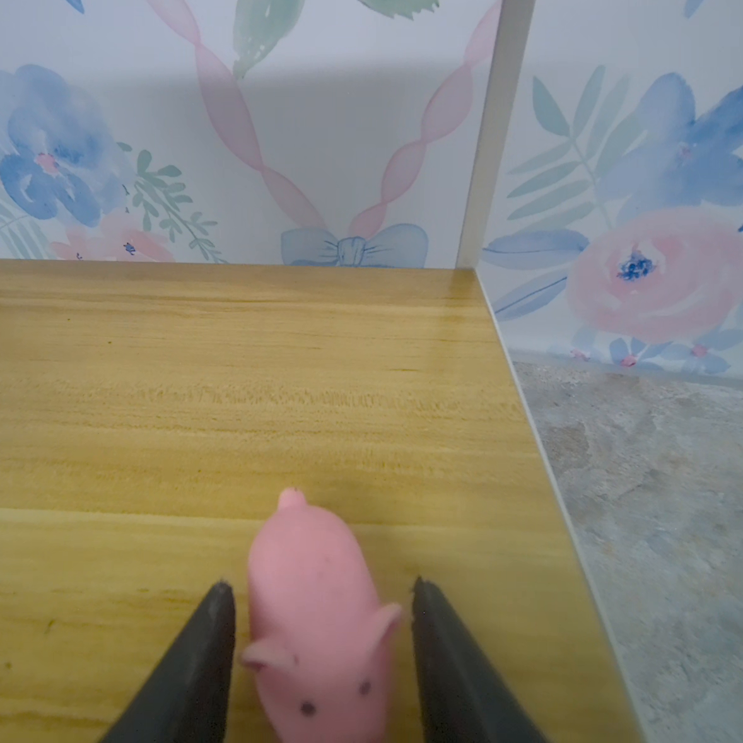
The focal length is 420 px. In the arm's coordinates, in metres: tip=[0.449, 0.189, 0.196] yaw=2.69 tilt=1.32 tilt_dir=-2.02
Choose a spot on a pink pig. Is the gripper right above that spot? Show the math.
Pink pig: pixel (313, 609)
Going straight down, the gripper lands at: (318, 606)
Offset right in the picture ~ 0.000 m
Offset up in the picture ~ -0.004 m
Picture right, in the arm's axes = (cos(yaw), sin(yaw)) = (cos(2.69), sin(2.69)) = (-0.900, 0.436)
Picture up, in the arm's axes = (-sin(yaw), cos(yaw)) = (-0.436, -0.900)
Move = offset right * picture right + offset up * picture up = 0.000 * (-0.900, 0.436) + (-0.004) * (-0.436, -0.900) = (0.002, 0.004) m
Goal = tip + move = (0.449, 0.189) + (0.002, 0.004) = (0.451, 0.193) m
Length of the move = sqrt(0.002**2 + 0.004**2) = 0.004 m
Lined up (within 0.02 m)? 0.004 < 0.02, so yes
